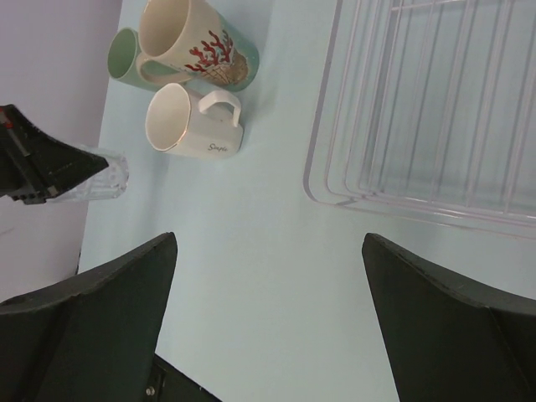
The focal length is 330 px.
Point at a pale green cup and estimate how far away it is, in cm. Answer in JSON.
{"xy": [123, 52], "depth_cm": 50.7}
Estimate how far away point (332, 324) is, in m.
0.370
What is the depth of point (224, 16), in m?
0.507
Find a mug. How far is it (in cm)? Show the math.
Location: (211, 130)
Opposite edges: (147, 115), (242, 128)
Size in pixels = √((242 - 147)² + (128 - 115)²) = 96 px
True size ≈ 12.4 cm
Distance from the camera = focal length · true size / size in pixels = 330 · 12.4 / 96 = 42.6 cm
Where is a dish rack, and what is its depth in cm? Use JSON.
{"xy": [423, 136], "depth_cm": 32.9}
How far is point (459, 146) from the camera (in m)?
0.310
